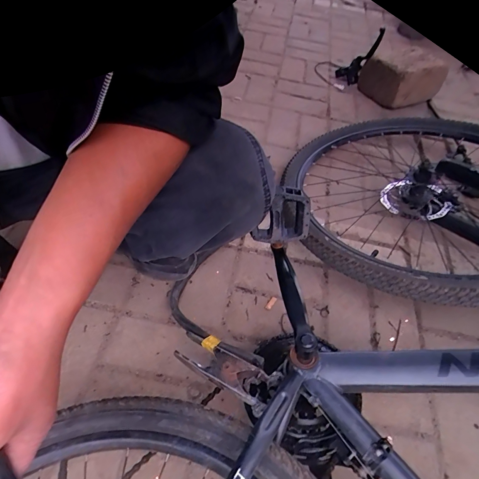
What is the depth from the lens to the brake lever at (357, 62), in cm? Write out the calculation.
Edges: (335, 76), (385, 29)
True size across the view ≈ 22.3 cm
Size in pixels = √((385 − 335)² + (76 − 29)²) = 69 px
Focal length ≈ 310 px
Depth = focal length × true size / size in pixels = 310 × 22.3 / 69 = 100.2 cm
